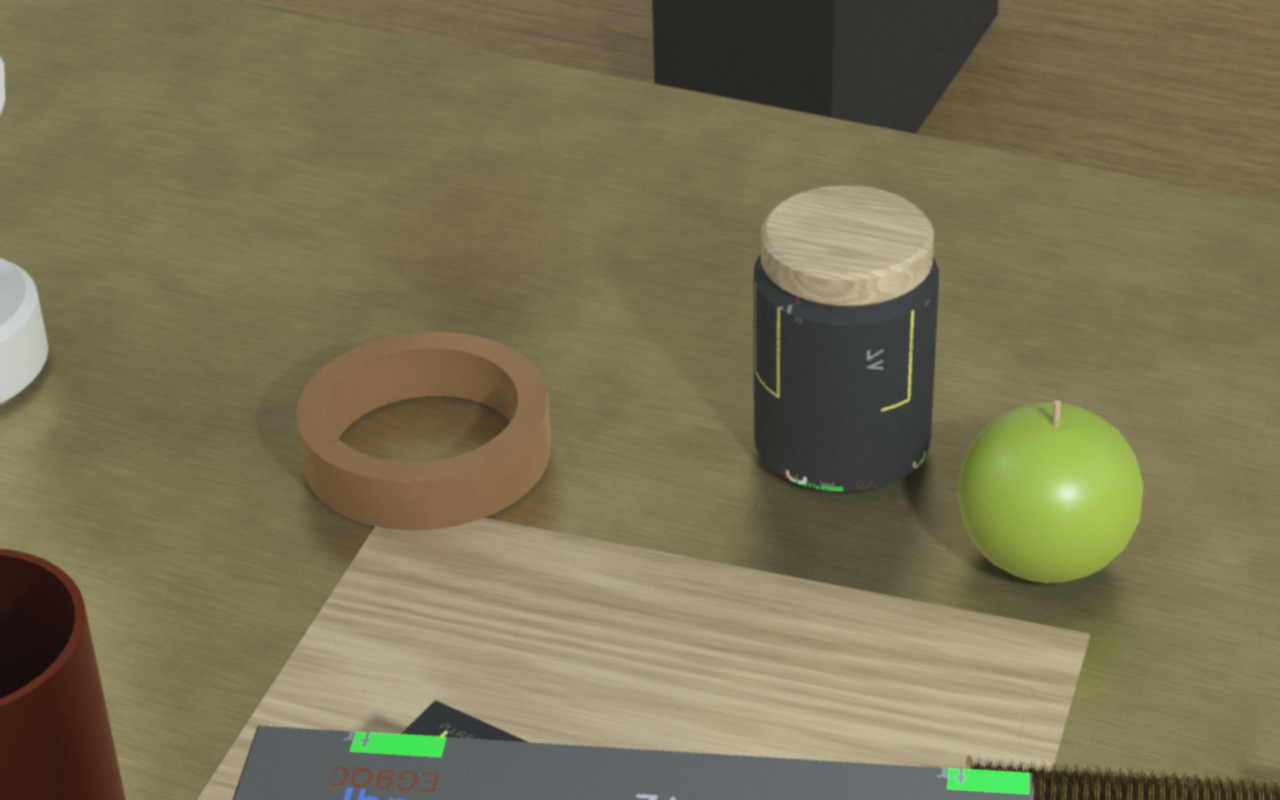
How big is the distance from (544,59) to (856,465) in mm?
2039

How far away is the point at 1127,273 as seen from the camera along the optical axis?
1.097 m

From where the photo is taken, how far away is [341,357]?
3.343ft

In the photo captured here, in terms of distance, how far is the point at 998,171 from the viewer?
1168mm

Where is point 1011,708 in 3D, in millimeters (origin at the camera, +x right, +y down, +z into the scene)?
(130, 108, 877)

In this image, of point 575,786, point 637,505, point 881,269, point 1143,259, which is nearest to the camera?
point 575,786

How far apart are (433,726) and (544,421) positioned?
7.29 inches

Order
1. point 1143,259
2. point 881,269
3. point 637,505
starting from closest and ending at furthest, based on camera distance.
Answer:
point 881,269 < point 637,505 < point 1143,259

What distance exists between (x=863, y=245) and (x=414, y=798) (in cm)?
42.4

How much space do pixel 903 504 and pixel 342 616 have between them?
0.220 m

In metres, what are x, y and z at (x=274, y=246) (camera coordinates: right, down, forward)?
(-0.165, -0.069, 1.134)

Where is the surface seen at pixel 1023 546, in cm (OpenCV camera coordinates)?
(13.8, 5.3, 90.1)

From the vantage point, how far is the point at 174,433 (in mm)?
1022

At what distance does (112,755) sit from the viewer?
796mm

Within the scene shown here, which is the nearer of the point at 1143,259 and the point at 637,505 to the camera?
the point at 637,505

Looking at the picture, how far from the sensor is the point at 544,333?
3.519 ft

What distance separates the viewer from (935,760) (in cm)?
85.8

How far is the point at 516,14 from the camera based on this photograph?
3040 millimetres

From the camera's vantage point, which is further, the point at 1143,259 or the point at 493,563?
the point at 1143,259

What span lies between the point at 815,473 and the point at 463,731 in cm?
20.4

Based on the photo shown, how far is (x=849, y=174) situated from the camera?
117.0cm

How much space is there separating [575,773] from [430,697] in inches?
13.28
